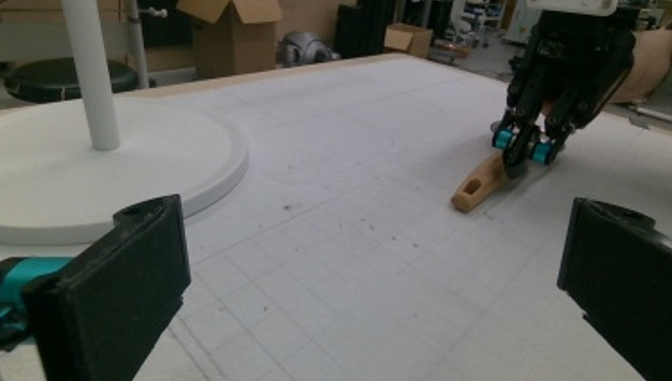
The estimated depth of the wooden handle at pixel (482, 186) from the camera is 29.6 centimeters.
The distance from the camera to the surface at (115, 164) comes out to 27.3 centimeters.
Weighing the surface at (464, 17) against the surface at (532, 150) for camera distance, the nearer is the surface at (532, 150).
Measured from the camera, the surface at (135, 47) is 168.3 centimeters away.
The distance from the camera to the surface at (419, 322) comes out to 19.6 centimeters.
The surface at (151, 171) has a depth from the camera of 26.9 centimeters.
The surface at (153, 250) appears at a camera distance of 7.7 centimeters.
